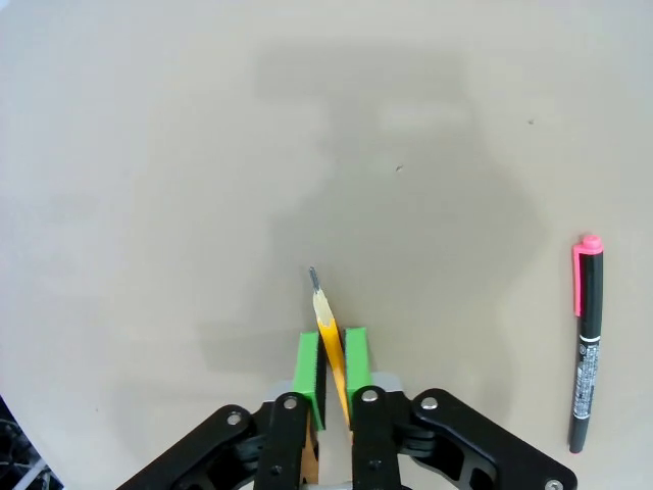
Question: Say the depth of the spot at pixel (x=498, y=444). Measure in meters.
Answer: It's roughly 0.079 meters from the lens.

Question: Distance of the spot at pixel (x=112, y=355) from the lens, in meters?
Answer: 0.179 meters, roughly.

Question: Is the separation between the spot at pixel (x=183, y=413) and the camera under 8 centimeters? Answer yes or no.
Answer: no

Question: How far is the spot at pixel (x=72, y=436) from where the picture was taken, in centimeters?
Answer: Roughly 21.3 centimeters.

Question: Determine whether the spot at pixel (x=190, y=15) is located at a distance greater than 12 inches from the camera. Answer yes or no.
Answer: no

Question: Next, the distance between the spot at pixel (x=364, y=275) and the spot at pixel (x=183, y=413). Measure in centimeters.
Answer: Roughly 13.1 centimeters.

